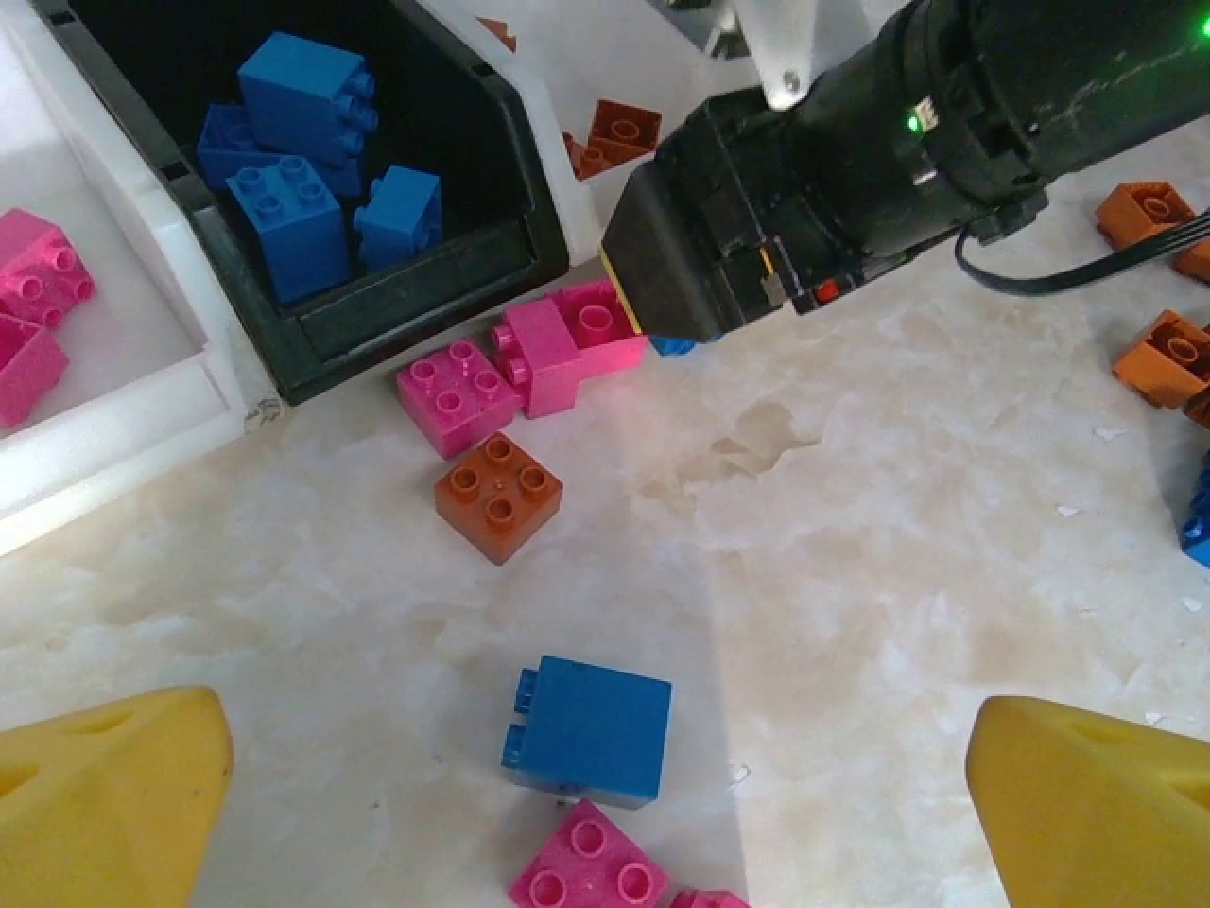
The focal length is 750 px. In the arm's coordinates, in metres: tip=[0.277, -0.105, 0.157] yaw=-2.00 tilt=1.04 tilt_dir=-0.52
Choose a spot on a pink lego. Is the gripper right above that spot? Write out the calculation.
Pink lego: pixel (590, 869)
Spot straight below the gripper: (524, 849)
Offset right in the image ≈ 0.016 m
Offset up in the image ≈ -0.006 m
Image right, in the arm's axes = (cos(yaw), sin(yaw)) = (cos(-2.00), sin(-2.00)) = (-0.416, -0.909)
Image up, in the arm's axes = (-sin(yaw), cos(yaw)) = (0.909, -0.416)
Move = offset right × image right + offset up × image up = 0.016 × (-0.416, -0.909) + (-0.006) × (0.909, -0.416) = (-0.012, -0.012) m
Target = tip + move = (0.277, -0.105) + (-0.012, -0.012) = (0.265, -0.117) m
Length of the move = √((-0.012)² + (-0.012)²) = 0.017 m
Lined up (within 0.02 m)? 0.017 < 0.02, so yes
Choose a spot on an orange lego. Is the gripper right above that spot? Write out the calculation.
Orange lego: pixel (498, 496)
Spot straight below the gripper: (524, 849)
Offset right in the image ≈ -0.017 m
Offset up in the image ≈ 0.101 m
Image right, in the arm's axes = (cos(yaw), sin(yaw)) = (cos(-2.00), sin(-2.00)) = (-0.416, -0.909)
Image up, in the arm's axes = (-sin(yaw), cos(yaw)) = (0.909, -0.416)
Move = offset right × image right + offset up × image up = -0.017 × (-0.416, -0.909) + 0.101 × (0.909, -0.416) = (0.099, -0.027) m
Target = tip + move = (0.277, -0.105) + (0.099, -0.027) = (0.376, -0.132) m
Length of the move = √(0.099² + (-0.027)²) = 0.103 m
Lined up (within 0.02 m)? 0.103 ≥ 0.02, so no
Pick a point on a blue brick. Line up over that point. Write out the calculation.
Blue brick: pixel (288, 203)
Spot straight below the gripper: (524, 849)
Offset right in the image ≈ -0.102 m
Offset up in the image ≈ 0.206 m
Image right, in the arm's axes = (cos(yaw), sin(yaw)) = (cos(-2.00), sin(-2.00)) = (-0.416, -0.909)
Image up, in the arm's axes = (-sin(yaw), cos(yaw)) = (0.909, -0.416)
Move = offset right × image right + offset up × image up = -0.102 × (-0.416, -0.909) + 0.206 × (0.909, -0.416) = (0.230, 0.007) m
Target = tip + move = (0.277, -0.105) + (0.230, 0.007) = (0.507, -0.098) m
Length of the move = √(0.230² + 0.007²) = 0.230 m
Lined up before moving (within 0.02 m)? 0.230 ≥ 0.02, so no
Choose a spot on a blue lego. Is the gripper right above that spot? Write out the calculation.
Blue lego: pixel (594, 736)
Spot straight below the gripper: (524, 849)
Offset right in the image ≈ 0.015 m
Offset up in the image ≈ 0.025 m
Image right, in the arm's axes = (cos(yaw), sin(yaw)) = (cos(-2.00), sin(-2.00)) = (-0.416, -0.909)
Image up, in the arm's axes = (-sin(yaw), cos(yaw)) = (0.909, -0.416)
Move = offset right × image right + offset up × image up = 0.015 × (-0.416, -0.909) + 0.025 × (0.909, -0.416) = (0.016, -0.024) m
Target = tip + move = (0.277, -0.105) + (0.016, -0.024) = (0.293, -0.129) m
Length of the move = √(0.016² + (-0.024)²) = 0.029 m
Lined up (within 0.02 m)? 0.029 ≥ 0.02, so no
